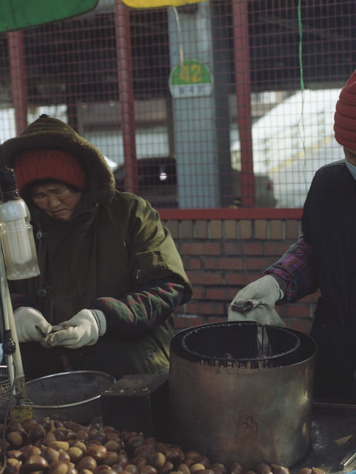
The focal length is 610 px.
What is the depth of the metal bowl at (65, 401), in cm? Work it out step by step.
Edge pixels: (26, 383), (113, 383)
Real span ≈ 30.5 cm
Span in pixels = 113 - 26 = 87 px
Depth = focal length * real span / span in pixels = 610 * 30.5 / 87 = 213.9 cm
